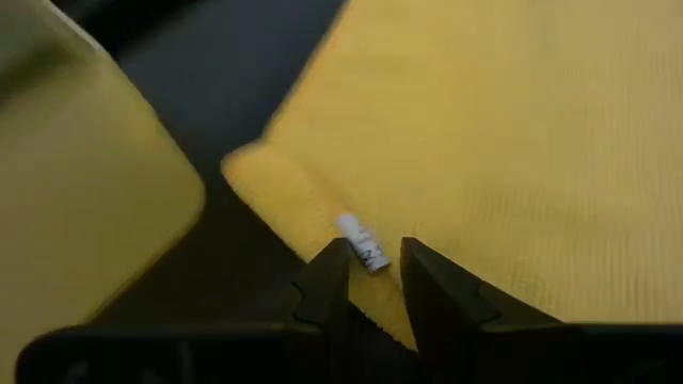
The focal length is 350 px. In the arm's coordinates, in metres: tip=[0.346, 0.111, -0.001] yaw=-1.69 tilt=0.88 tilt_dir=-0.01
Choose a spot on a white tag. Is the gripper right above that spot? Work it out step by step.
White tag: at (363, 243)
Going straight down, the gripper lands at: (377, 261)
Error right in the picture ≈ -0.005 m
Error up in the picture ≈ 0.006 m
Picture right, in the arm's axes = (cos(yaw), sin(yaw)) = (cos(-1.69), sin(-1.69)) = (-0.119, -0.993)
Picture up, in the arm's axes = (-sin(yaw), cos(yaw)) = (0.993, -0.119)
Move = error right · picture right + error up · picture up = -0.005 · (-0.119, -0.993) + 0.006 · (0.993, -0.119) = (0.007, 0.004) m
New position = tip + move = (0.346, 0.111) + (0.007, 0.004) = (0.353, 0.115) m
Distance to move = √(0.007² + 0.004²) = 0.008 m
Lined up (within 0.02 m)? 0.008 < 0.02, so yes
